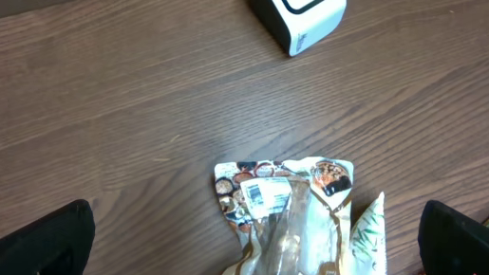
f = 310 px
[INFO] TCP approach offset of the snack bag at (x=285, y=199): 17.0 cm
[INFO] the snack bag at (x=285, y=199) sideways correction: 3.4 cm to the right
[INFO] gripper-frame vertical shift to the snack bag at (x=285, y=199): 14.8 cm down
